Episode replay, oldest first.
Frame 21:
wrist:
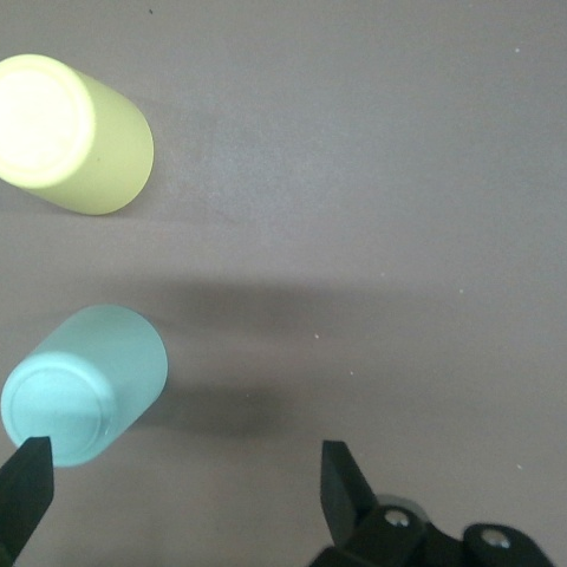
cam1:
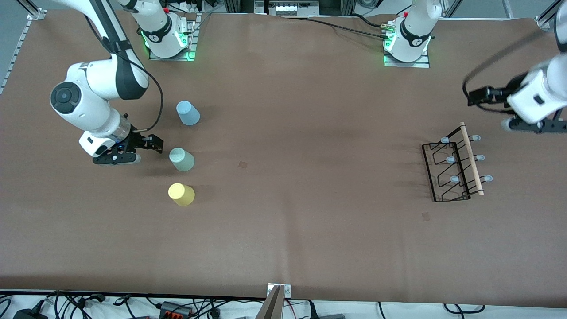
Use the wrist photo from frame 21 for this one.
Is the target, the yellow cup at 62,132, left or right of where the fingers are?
Left
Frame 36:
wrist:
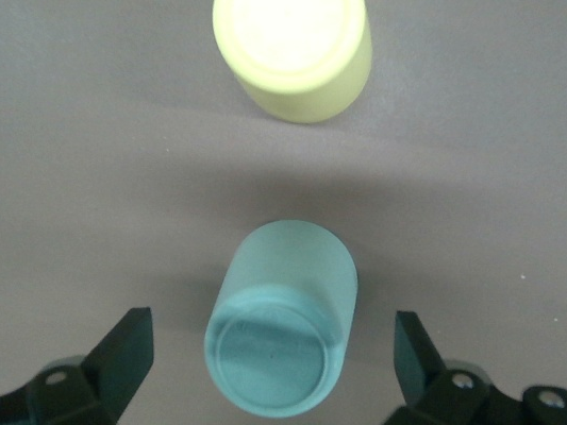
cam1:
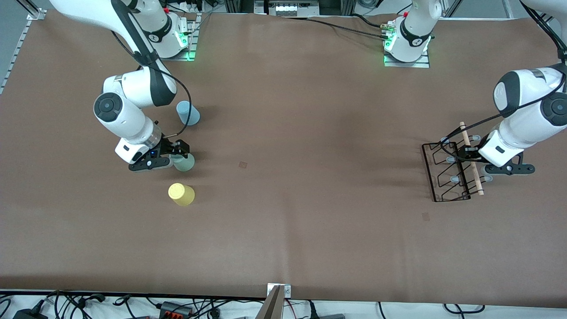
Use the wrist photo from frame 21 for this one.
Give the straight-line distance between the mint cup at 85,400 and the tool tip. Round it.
Around 7 centimeters
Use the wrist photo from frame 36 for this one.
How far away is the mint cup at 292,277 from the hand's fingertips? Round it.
Around 2 centimeters
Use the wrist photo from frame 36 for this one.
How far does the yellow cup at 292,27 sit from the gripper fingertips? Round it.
Around 11 centimeters
